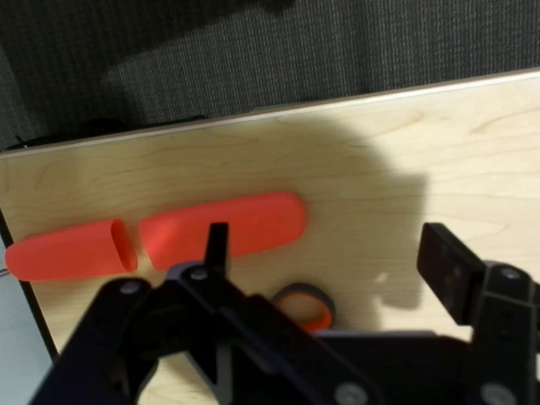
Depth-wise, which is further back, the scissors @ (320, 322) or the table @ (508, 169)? the scissors
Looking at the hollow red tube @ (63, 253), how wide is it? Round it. 4 centimetres
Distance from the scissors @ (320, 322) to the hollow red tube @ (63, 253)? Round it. 20 centimetres
